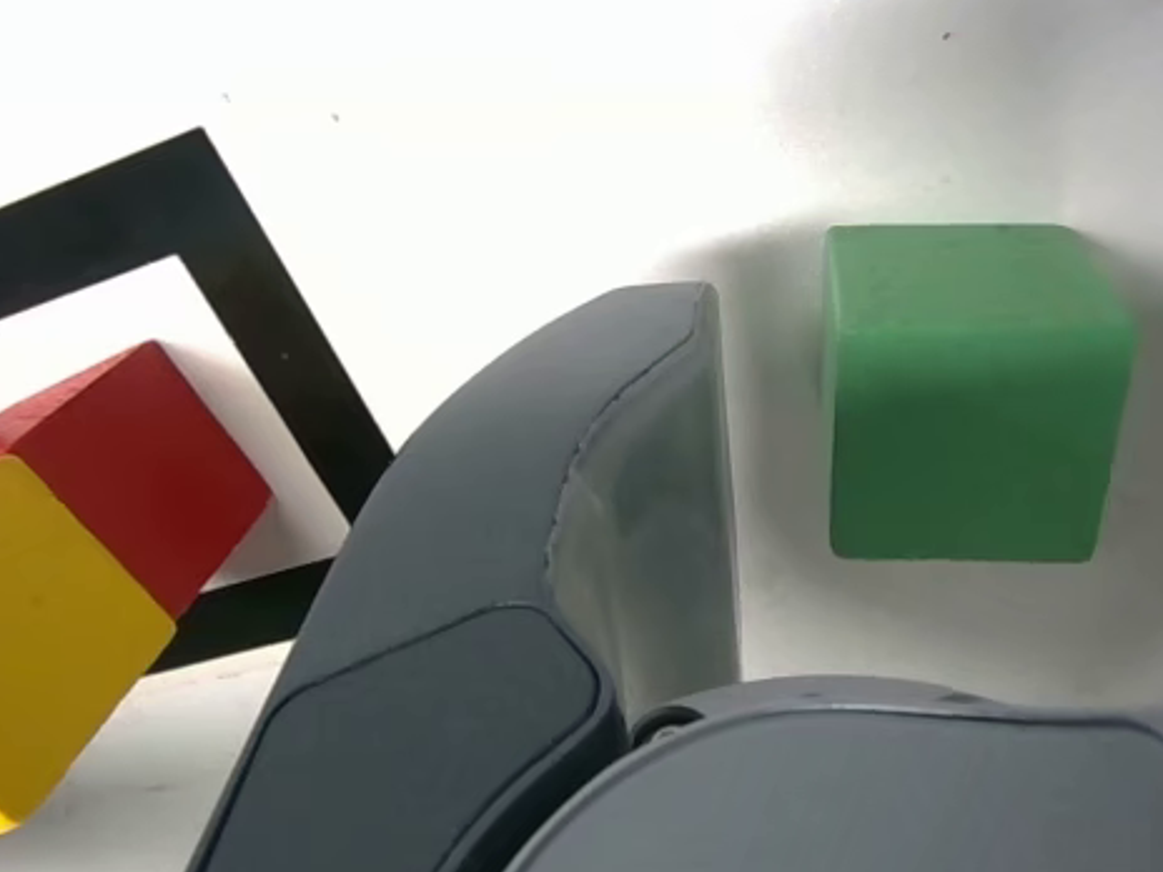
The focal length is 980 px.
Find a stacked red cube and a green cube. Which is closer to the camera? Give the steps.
Stacked red cube: at (114, 472), depth ≈ 16.7 cm
Green cube: at (976, 392), depth ≈ 13.1 cm
Depths: 13.1 < 16.7
Closer to the camera: green cube
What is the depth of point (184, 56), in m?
0.160
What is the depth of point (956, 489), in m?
0.139
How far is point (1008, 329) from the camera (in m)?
0.128
